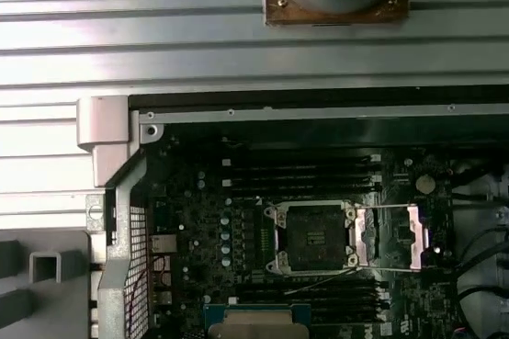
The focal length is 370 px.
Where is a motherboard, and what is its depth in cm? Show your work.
Position in the image: (344, 232)
Endpoints: (154, 260), (449, 268)
Size in pixels = √((449 − 154)² + (268 − 260)²) = 295 px
Physical size ≈ 29.6 cm
Distance = focal length × physical size ÷ size in pixels = 370 × 29.6 ÷ 295 = 37.1 cm
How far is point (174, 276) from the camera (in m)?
0.362
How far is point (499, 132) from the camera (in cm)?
32.3
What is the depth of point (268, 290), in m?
0.367
